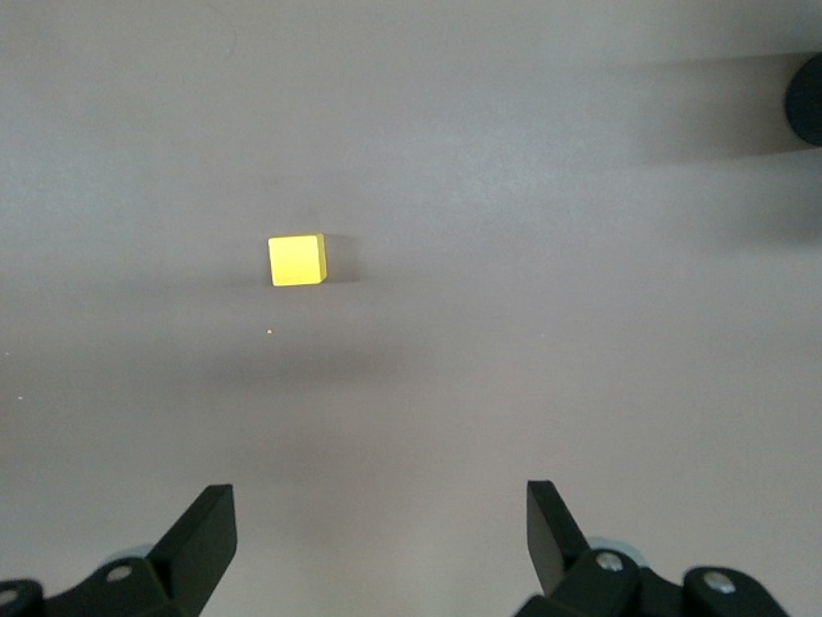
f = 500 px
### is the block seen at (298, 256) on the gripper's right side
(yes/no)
no

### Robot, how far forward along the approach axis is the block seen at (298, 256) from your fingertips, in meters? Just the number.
0.342

